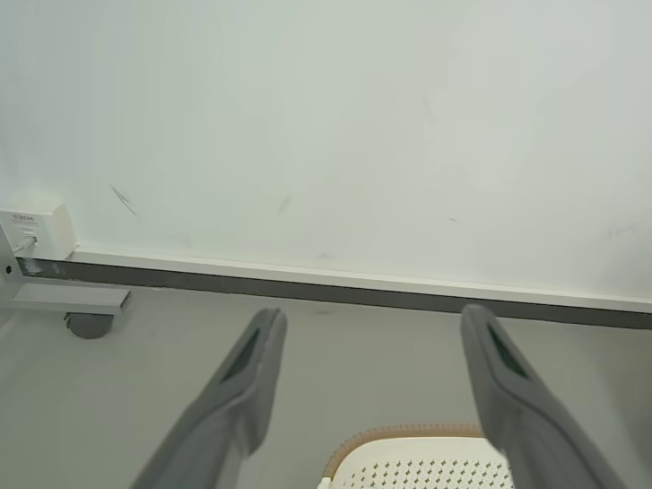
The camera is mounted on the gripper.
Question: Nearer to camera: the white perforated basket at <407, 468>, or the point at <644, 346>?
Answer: The white perforated basket at <407, 468>

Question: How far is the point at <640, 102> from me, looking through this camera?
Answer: Approx. 60.1 centimeters

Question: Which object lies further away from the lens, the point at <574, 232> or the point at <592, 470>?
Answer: The point at <574, 232>

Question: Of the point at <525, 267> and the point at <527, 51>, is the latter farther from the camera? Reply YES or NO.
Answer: NO

